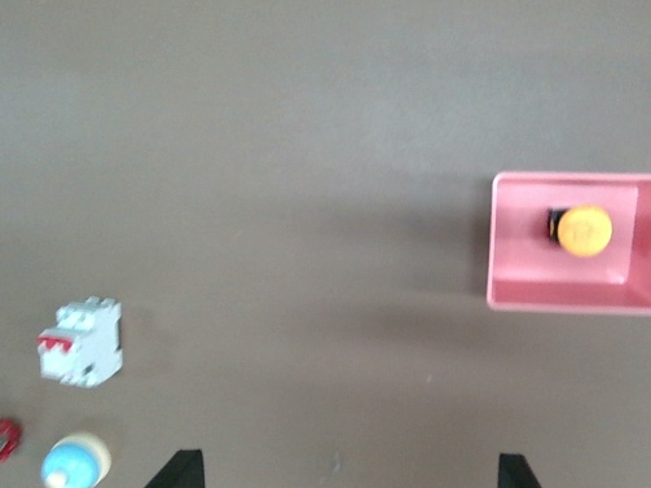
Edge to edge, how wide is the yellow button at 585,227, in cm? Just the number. 4
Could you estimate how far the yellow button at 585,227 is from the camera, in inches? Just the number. 15
